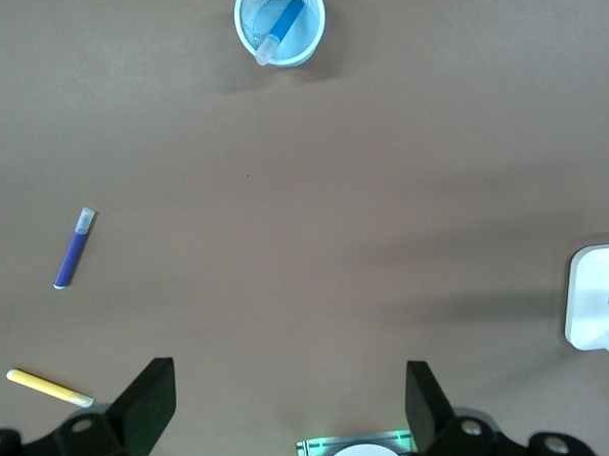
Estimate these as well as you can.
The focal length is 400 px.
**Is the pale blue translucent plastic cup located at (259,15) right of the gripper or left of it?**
Confirmed: left.

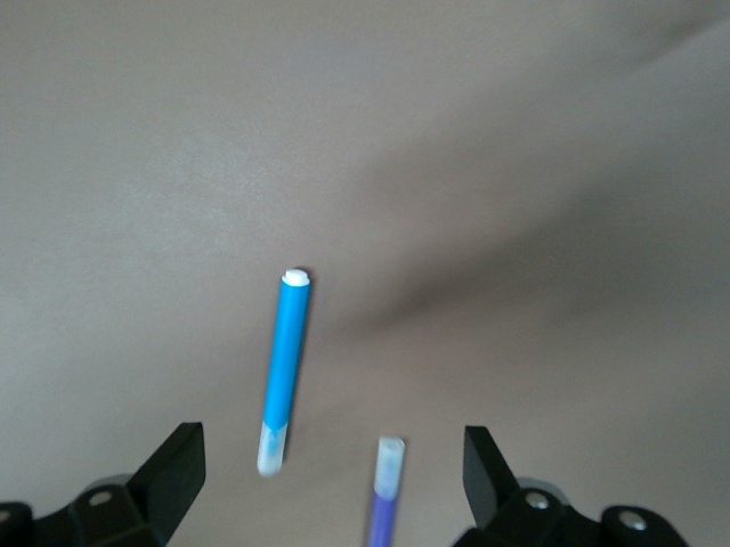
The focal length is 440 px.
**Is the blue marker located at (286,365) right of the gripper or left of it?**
Confirmed: left.

